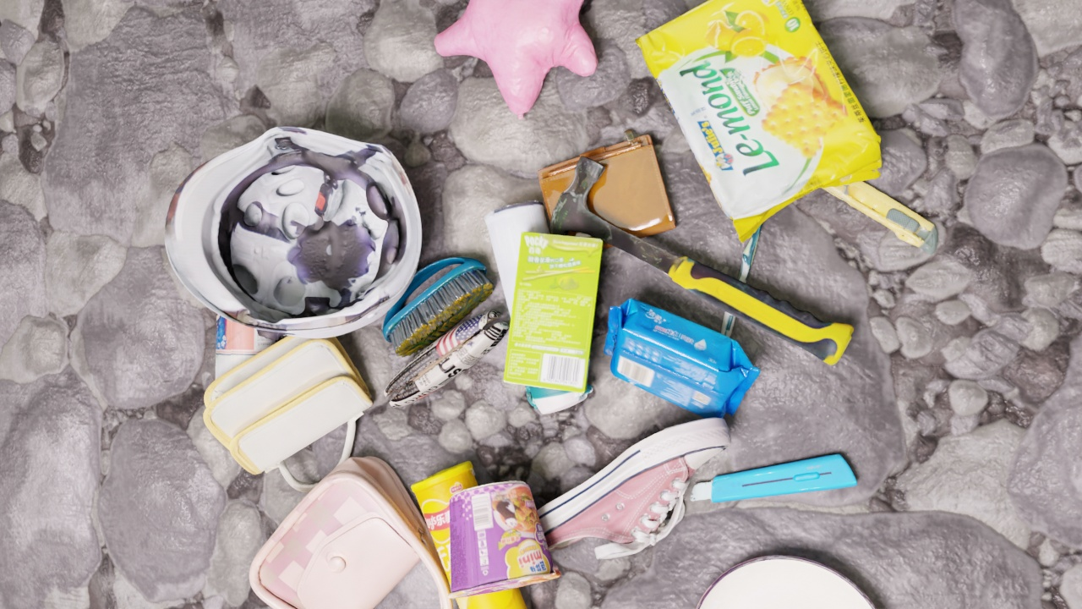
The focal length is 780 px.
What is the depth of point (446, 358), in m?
0.836
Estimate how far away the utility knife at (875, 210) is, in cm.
77.9
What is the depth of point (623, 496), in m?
0.746
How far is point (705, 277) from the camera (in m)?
0.777
